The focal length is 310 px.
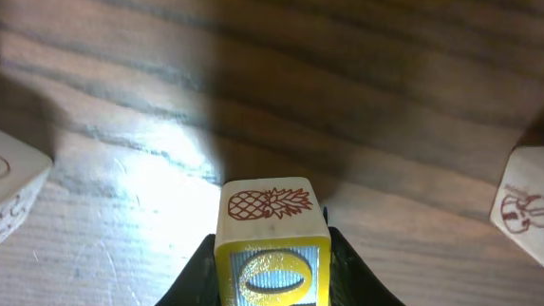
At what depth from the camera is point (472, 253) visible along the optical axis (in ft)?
0.402

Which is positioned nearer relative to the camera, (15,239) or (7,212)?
(7,212)

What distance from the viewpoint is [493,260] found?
0.125m

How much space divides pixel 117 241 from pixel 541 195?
13.8 centimetres

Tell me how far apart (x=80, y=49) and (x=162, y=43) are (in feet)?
0.075

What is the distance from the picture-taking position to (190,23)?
0.081 m

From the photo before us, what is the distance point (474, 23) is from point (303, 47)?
0.048m

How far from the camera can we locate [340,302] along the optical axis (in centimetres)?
7.7

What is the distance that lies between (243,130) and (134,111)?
0.108 ft

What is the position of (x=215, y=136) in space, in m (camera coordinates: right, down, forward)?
(-0.017, -0.005, 0.095)

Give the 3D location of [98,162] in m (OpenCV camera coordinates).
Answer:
(-0.055, 0.003, 0.097)

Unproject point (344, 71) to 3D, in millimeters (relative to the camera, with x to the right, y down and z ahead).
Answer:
(21, -24, 89)

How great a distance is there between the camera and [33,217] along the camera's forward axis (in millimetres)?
104

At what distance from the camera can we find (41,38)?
80 mm

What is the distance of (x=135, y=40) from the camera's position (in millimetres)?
82

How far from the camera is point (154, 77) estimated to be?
8.7 centimetres

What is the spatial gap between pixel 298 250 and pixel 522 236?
7.5cm

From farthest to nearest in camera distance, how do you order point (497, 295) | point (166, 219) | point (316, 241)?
point (497, 295) → point (166, 219) → point (316, 241)

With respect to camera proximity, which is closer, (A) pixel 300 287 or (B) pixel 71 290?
(A) pixel 300 287

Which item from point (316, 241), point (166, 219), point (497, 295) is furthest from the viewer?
point (497, 295)

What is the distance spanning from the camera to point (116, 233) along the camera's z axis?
4.28 inches

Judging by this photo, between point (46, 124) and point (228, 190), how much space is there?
2.29 inches
